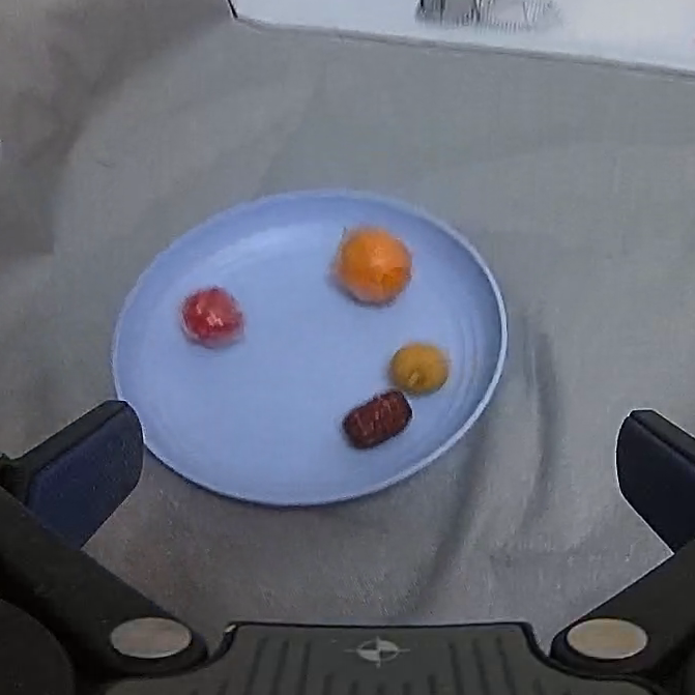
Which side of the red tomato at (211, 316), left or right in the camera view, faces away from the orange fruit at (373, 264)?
left
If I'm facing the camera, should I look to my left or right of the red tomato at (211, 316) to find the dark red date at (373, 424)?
left
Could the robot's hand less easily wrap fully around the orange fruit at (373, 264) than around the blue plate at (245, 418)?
no
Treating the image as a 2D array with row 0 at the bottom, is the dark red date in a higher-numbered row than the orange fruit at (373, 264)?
no
